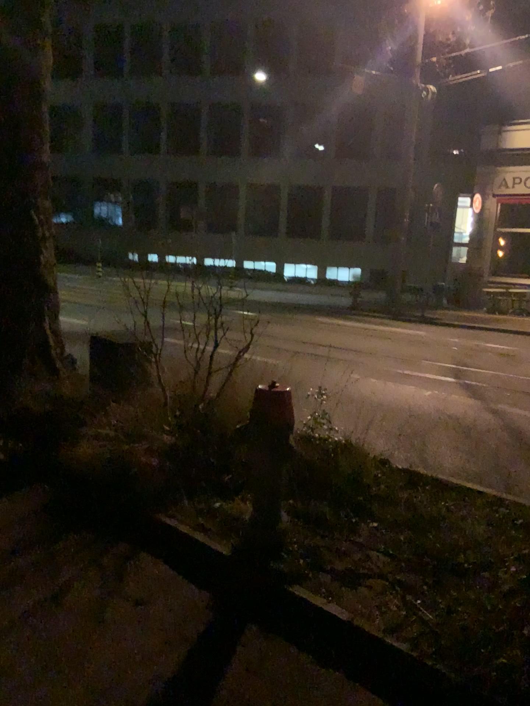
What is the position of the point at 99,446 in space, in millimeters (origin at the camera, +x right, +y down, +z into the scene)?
(-1002, 619, 3586)

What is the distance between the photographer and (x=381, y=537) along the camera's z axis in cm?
287

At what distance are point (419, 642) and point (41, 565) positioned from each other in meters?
1.71

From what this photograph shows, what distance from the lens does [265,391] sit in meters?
2.70

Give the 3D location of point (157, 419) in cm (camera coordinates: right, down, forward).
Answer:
(-71, 50, 394)

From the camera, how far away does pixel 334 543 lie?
2822 millimetres

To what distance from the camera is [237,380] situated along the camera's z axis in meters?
4.05

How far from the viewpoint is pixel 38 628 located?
7.52 feet

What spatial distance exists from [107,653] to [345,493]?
1.57 meters

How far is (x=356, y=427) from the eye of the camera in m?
3.80

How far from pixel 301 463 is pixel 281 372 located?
812mm

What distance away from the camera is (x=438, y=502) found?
10.5 feet

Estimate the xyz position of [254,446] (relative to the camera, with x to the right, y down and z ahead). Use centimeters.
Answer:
(-5, 48, 277)

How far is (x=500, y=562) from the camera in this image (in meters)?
2.37

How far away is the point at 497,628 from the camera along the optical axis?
2111 mm
